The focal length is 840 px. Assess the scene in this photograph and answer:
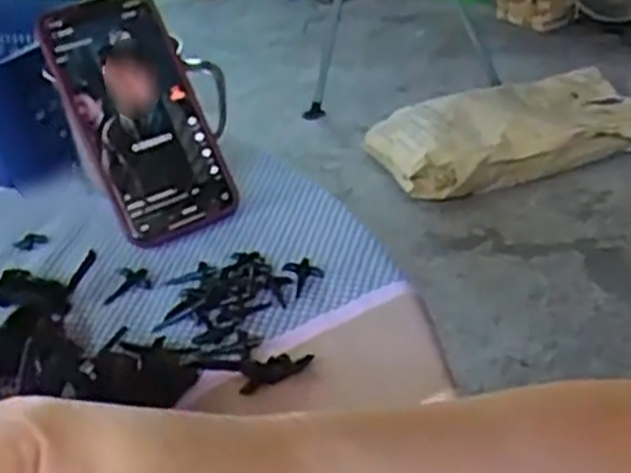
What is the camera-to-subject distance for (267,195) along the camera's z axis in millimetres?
561

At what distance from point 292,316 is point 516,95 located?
2.057 m

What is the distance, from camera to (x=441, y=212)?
2.163 m

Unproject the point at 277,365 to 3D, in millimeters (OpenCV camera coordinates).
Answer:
(-18, 62, 411)

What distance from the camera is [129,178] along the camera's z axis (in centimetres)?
54.1

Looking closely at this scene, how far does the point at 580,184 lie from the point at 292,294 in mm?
1827

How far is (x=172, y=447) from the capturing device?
207mm

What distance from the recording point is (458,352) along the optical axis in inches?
64.58

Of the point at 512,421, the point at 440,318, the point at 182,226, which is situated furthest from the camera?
the point at 440,318

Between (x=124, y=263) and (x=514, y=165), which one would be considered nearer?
(x=124, y=263)

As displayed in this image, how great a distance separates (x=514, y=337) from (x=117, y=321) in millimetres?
1282

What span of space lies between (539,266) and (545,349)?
29.3cm

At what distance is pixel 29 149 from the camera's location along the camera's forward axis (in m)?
0.630

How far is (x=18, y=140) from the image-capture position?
62.7 centimetres

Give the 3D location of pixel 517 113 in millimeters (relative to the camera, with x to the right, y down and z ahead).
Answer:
(570, -347, 2344)

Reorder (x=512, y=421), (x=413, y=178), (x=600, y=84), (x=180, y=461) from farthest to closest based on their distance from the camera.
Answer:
(x=600, y=84), (x=413, y=178), (x=512, y=421), (x=180, y=461)

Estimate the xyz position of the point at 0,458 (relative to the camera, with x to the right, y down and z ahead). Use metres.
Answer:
(-0.070, 0.050, 0.195)

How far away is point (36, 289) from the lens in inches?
19.33

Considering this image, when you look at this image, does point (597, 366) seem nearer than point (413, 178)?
Yes

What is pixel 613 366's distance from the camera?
4.845 feet

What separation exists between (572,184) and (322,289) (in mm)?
1822

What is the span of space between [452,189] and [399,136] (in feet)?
0.952

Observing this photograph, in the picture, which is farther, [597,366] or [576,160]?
[576,160]
